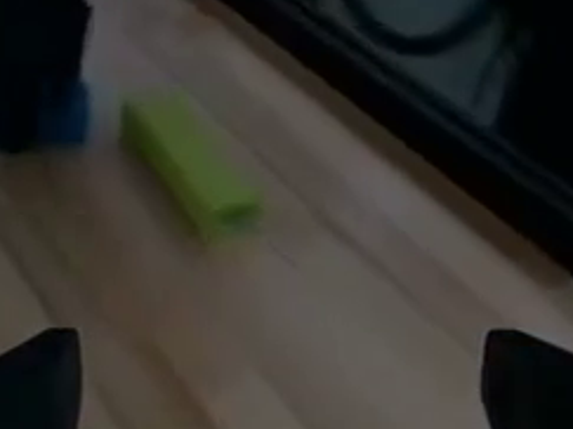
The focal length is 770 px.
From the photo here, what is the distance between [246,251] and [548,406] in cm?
19.9

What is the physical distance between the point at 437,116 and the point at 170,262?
0.464 ft

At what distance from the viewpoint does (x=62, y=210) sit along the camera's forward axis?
28.4 cm

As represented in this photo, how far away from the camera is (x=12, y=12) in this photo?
22.2cm

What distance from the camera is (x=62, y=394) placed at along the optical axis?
0.302 ft

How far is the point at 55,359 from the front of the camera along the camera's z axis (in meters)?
0.090

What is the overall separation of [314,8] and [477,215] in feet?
0.480

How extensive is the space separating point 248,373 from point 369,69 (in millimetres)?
177

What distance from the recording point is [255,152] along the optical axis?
33.0cm

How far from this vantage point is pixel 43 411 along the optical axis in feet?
0.279

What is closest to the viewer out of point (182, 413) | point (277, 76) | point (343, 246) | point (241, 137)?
point (182, 413)

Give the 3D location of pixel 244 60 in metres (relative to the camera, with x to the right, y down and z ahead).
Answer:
(-0.022, -0.078, 0.386)

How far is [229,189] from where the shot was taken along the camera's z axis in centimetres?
28.9

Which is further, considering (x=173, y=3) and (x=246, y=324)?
(x=173, y=3)

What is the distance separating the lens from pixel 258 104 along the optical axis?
35.7 centimetres

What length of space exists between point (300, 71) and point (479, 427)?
8.02 inches

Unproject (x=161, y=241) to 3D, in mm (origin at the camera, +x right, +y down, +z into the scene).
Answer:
(-47, 10, 281)

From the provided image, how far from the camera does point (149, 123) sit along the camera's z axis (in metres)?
0.312

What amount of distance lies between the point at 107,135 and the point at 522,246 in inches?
6.92

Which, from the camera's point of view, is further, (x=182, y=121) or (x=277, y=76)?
(x=277, y=76)

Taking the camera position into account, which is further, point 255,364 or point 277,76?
point 277,76

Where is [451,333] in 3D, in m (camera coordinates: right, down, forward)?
(0.056, 0.041, 0.271)

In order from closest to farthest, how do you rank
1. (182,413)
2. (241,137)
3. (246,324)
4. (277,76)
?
(182,413) → (246,324) → (241,137) → (277,76)
